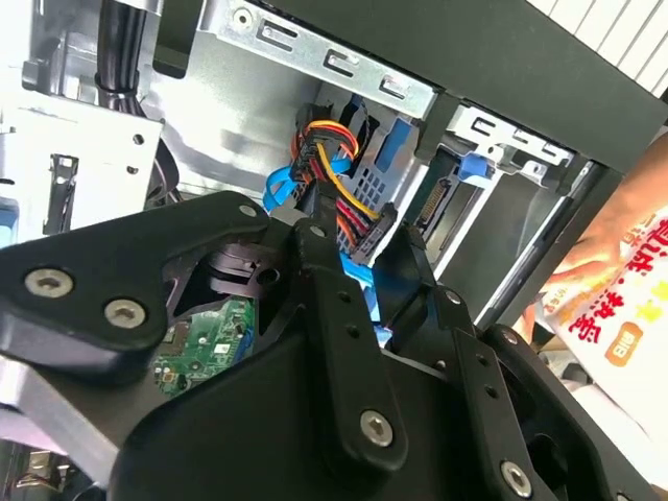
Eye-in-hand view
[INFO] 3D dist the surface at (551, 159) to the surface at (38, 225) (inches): 8.2
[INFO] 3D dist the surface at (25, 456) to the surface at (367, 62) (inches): 16.2
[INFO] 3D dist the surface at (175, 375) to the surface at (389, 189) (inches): 11.4
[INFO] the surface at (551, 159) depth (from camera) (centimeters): 19.3
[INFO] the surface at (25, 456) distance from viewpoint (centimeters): 34.2
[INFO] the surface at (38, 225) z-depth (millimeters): 129
